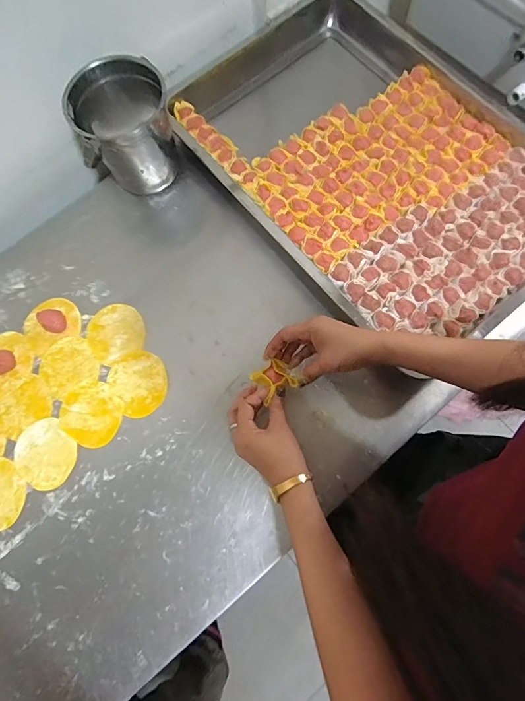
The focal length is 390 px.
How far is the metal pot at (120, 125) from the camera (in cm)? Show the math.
Edges: (129, 55), (129, 193)
Physical span ≈ 20.4 cm
Span in the image = 193 - 55 = 138 px
Depth = focal length · physical span / span in the image = 390 · 20.4 / 138 = 57.7 cm
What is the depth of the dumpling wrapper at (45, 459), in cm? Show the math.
Edges: (25, 429), (66, 480)
Physical span ≈ 8.7 cm
Span in the image = √((66 - 25)² + (480 - 429)²) = 65 px
Depth = focal length · physical span / span in the image = 390 · 8.7 / 65 = 52.2 cm
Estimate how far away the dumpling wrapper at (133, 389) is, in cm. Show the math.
Edges: (123, 357), (154, 412)
Physical span ≈ 8.8 cm
Span in the image = √((154 - 123)² + (412 - 357)²) = 63 px
Depth = focal length · physical span / span in the image = 390 · 8.8 / 63 = 54.5 cm
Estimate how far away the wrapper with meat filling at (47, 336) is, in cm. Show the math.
Edges: (25, 338), (78, 309)
Physical span ≈ 8.7 cm
Span in the image = √((78 - 25)² + (338 - 309)²) = 60 px
Depth = focal length · physical span / span in the image = 390 · 8.7 / 60 = 56.5 cm
